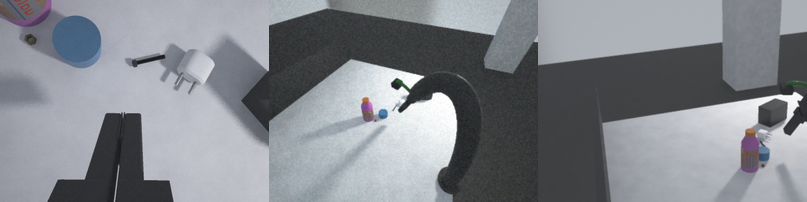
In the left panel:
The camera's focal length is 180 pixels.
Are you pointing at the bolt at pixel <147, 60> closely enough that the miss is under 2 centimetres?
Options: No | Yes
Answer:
No
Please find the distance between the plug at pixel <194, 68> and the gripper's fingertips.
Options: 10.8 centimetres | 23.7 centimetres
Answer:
10.8 centimetres
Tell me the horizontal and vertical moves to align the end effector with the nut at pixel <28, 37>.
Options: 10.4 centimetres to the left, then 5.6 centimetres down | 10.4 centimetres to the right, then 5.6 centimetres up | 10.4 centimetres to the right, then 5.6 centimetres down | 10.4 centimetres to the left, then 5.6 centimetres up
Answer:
10.4 centimetres to the left, then 5.6 centimetres up
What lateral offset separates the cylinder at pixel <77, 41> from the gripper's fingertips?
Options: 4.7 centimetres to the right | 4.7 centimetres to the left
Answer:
4.7 centimetres to the left
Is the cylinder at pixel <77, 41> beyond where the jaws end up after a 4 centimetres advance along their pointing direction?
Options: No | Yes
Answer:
Yes
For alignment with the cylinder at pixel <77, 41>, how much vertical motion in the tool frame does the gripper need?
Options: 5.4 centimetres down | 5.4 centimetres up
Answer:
5.4 centimetres up
